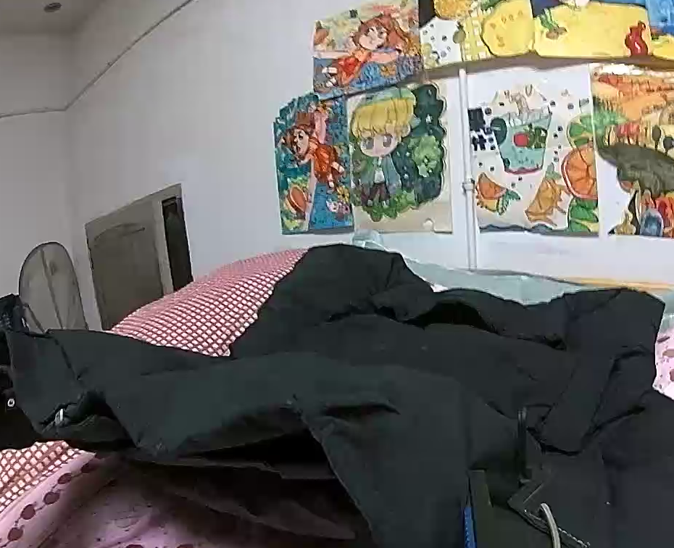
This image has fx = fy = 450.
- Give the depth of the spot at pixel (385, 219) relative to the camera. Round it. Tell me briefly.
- About 1.07 meters from the camera.
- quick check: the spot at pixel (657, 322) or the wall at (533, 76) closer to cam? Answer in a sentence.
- The spot at pixel (657, 322) is the nearer one.
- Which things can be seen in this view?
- Dark garment, patterned bedding, colourful pictures, walls, pipe, round fan-like object
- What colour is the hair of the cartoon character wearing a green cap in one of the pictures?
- The character's hair is yellow.
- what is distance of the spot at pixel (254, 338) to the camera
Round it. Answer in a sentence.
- The spot at pixel (254, 338) sits about 0.52 meters away.
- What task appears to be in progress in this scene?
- A dark garment seems to be being handled on a bed, possibly in order to arrange or fold it.
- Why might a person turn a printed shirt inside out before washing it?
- Turning it inside out helps to protect the print from fading and rubbing.
